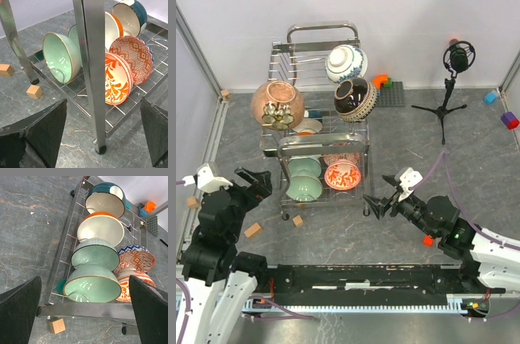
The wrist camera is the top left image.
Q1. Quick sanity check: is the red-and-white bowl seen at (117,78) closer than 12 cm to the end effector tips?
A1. no

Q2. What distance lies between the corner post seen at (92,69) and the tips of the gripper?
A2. 0.035 m

